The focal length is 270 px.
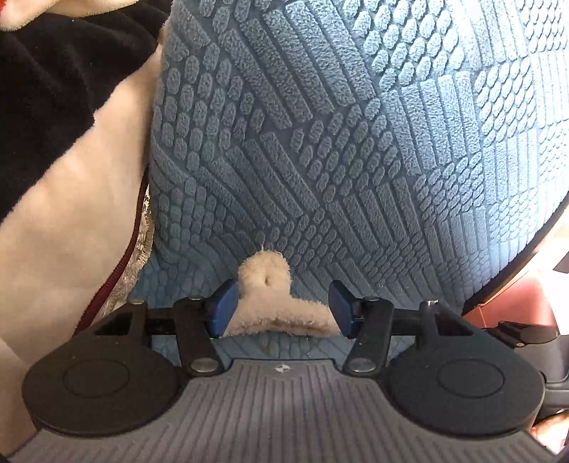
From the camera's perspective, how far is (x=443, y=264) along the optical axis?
227mm

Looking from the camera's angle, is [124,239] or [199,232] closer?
[124,239]

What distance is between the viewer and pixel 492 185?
0.530 ft

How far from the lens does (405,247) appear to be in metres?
0.21

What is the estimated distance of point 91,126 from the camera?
8.6 cm

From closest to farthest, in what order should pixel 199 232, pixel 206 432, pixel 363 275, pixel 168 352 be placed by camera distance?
pixel 206 432 < pixel 168 352 < pixel 199 232 < pixel 363 275

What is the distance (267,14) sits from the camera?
0.315 ft

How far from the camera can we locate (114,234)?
0.383 ft

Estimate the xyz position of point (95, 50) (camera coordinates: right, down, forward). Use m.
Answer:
(-0.091, -0.084, 0.083)

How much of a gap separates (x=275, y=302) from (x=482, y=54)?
21.0cm

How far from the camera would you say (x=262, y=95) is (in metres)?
0.13

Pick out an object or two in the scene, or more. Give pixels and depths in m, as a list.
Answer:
- fuzzy hair clip [274, 310]: 0.172 m

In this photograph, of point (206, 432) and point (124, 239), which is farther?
point (124, 239)

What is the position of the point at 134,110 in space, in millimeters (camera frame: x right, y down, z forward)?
(-78, -59, 114)

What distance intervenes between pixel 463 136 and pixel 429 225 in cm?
7.9

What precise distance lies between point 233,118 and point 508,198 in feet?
0.74

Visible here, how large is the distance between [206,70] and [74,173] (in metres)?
0.08

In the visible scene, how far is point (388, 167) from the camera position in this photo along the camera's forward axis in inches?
6.19
